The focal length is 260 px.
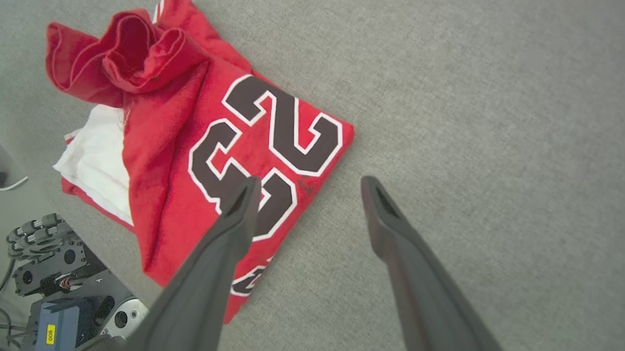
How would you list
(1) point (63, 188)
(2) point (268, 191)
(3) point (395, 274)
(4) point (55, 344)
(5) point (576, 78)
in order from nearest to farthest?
(3) point (395, 274)
(2) point (268, 191)
(5) point (576, 78)
(1) point (63, 188)
(4) point (55, 344)

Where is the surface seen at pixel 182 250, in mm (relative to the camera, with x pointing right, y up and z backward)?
(-85, -49, -163)

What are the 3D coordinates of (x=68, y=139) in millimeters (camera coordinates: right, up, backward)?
(-222, 33, -217)

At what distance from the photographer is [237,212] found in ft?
0.286

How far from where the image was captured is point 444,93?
0.591 ft

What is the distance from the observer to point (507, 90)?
0.177 meters

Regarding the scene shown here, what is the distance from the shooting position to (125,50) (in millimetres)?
160

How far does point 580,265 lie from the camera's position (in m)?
0.159

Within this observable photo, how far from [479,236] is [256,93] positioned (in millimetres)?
174

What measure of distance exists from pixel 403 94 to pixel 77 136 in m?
0.271

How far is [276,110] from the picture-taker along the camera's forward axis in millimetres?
162

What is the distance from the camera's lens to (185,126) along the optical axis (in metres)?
0.173

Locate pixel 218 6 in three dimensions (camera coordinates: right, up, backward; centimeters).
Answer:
(-8.3, 14.9, -21.3)

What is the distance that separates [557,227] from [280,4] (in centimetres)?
26.3

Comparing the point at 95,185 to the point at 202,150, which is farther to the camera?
the point at 95,185

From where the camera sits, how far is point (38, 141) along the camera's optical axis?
9.09 inches

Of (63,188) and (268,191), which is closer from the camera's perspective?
(268,191)

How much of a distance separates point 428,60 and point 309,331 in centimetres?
21.5

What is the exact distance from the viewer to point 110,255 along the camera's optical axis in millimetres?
221

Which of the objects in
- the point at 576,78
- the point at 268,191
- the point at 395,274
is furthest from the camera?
the point at 576,78

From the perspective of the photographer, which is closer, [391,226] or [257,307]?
[391,226]

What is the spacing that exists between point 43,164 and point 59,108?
0.186ft

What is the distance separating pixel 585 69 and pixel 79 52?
0.358 meters
